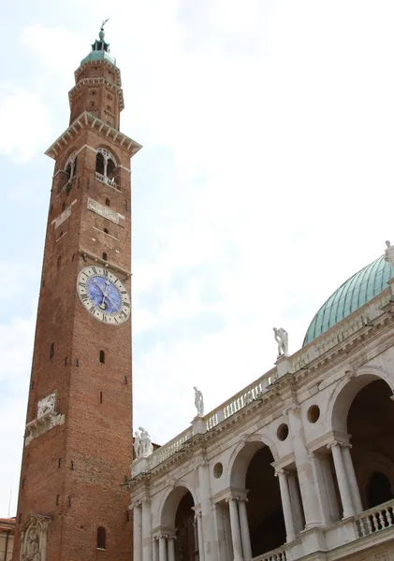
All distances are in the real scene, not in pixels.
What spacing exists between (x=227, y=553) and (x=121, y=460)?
9882 mm

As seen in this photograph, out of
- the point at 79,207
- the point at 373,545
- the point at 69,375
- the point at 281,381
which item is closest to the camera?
the point at 373,545

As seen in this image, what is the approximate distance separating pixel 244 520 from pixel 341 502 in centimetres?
401

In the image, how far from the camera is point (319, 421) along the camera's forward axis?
2122 cm

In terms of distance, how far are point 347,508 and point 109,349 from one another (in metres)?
18.6

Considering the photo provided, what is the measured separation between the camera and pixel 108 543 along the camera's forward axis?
97.2 feet

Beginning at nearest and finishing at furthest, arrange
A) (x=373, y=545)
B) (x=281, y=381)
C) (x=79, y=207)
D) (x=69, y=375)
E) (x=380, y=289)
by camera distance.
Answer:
(x=373, y=545), (x=281, y=381), (x=380, y=289), (x=69, y=375), (x=79, y=207)

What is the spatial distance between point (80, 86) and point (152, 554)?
1343 inches

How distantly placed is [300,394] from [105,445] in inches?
520

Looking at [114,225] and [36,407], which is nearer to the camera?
[36,407]

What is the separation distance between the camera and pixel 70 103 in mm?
49375

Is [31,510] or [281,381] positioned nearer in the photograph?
[281,381]

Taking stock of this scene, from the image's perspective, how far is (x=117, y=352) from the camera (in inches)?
1398

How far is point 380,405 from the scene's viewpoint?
24.0 metres

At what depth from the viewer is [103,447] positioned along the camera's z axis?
105 feet

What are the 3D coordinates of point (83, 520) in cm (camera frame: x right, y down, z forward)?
(-504, 1068, 2916)

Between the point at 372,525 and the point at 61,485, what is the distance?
15520 mm

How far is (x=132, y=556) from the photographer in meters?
30.2

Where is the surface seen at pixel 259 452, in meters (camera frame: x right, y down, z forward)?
(2.52, 6.90, 26.33)

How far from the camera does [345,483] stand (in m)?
19.6

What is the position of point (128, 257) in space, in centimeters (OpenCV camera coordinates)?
(-416, -140, 3991)

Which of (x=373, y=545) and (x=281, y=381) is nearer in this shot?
(x=373, y=545)

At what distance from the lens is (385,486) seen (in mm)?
24266
